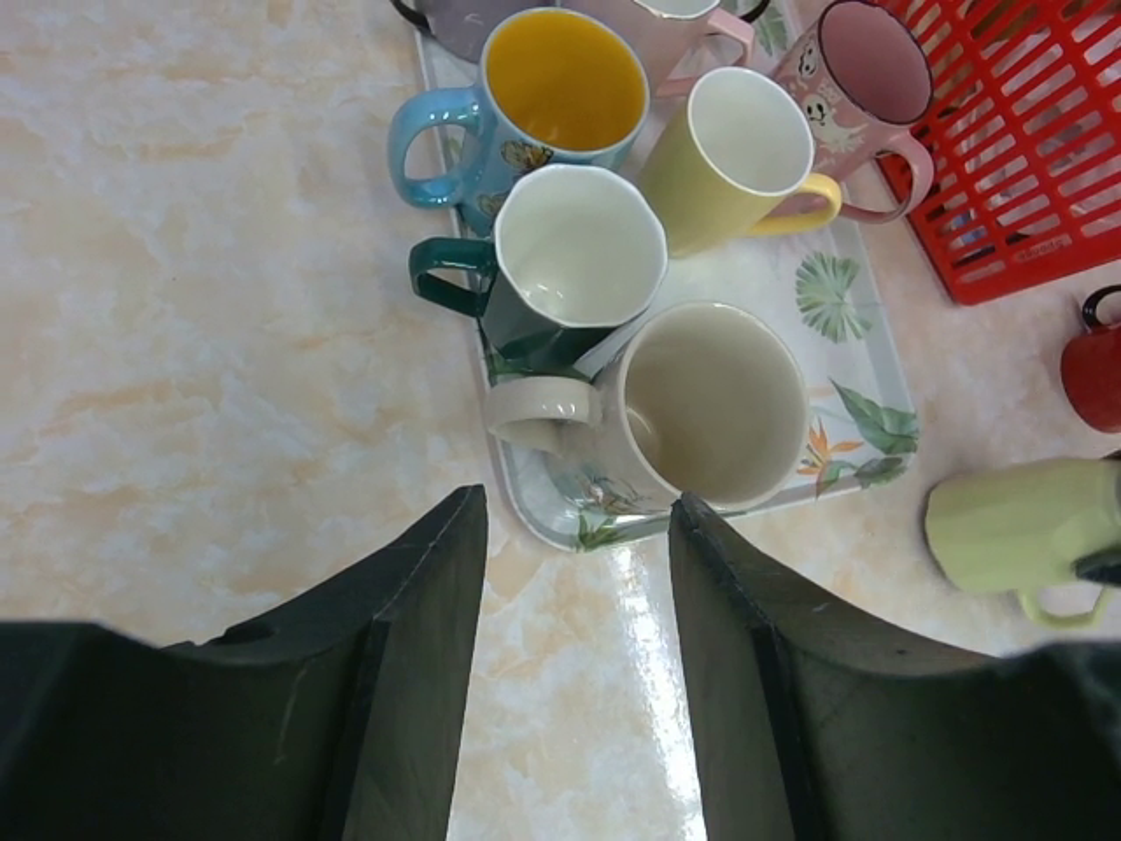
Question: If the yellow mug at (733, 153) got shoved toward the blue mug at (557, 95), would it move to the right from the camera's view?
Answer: no

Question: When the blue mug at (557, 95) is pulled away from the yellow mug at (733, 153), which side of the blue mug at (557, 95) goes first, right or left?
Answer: left

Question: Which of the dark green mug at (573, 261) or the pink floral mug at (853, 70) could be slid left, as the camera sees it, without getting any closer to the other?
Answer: the dark green mug

